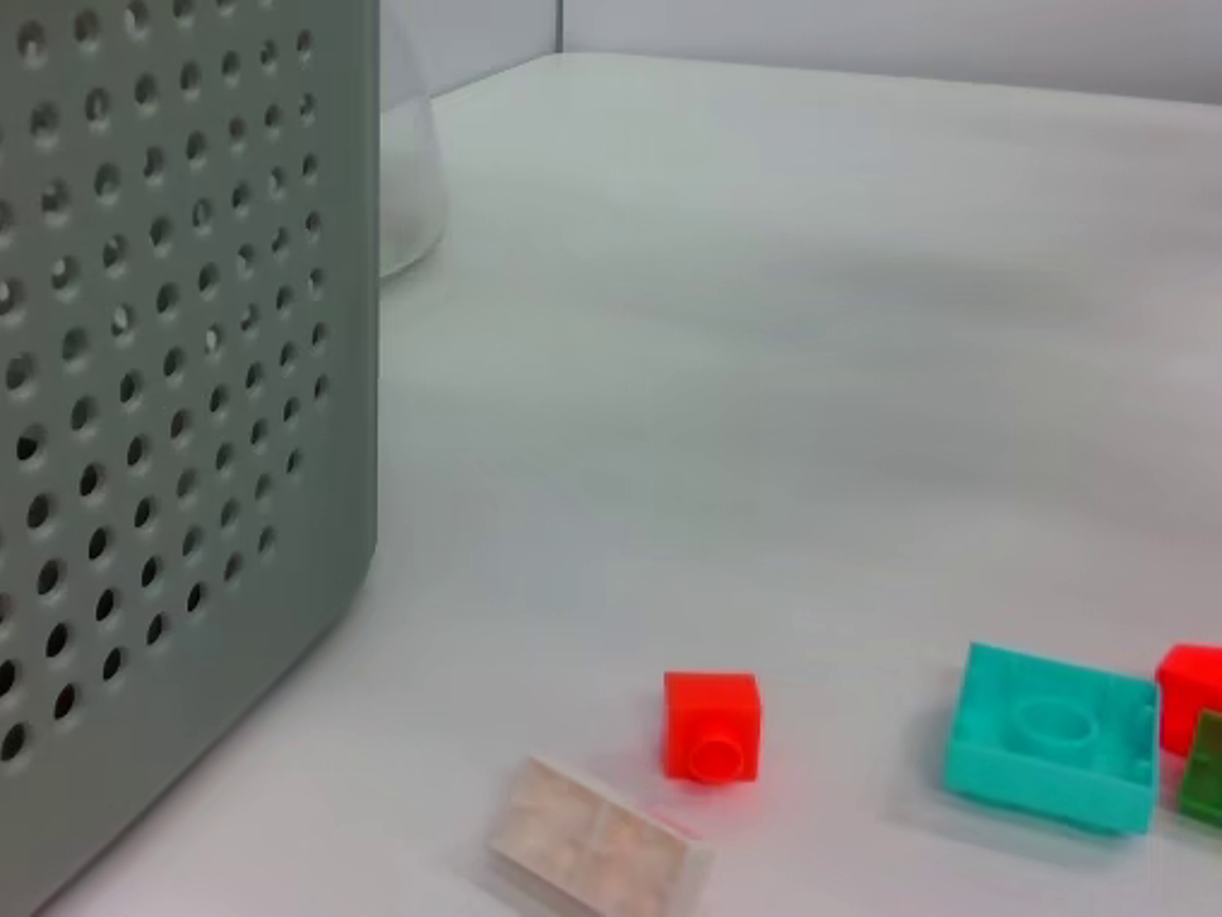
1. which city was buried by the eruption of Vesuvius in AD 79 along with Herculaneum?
Pompeii was buried along with Herculaneum.
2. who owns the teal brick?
Can't tell who owns it from a photo.
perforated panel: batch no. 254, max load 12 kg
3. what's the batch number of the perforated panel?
The perforated panel's batch number is 254.
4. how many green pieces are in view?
There's one green piece, partly cut off at the right edge.
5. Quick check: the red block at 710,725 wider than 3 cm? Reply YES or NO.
NO
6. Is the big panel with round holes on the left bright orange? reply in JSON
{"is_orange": false, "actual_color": "grey-green"}
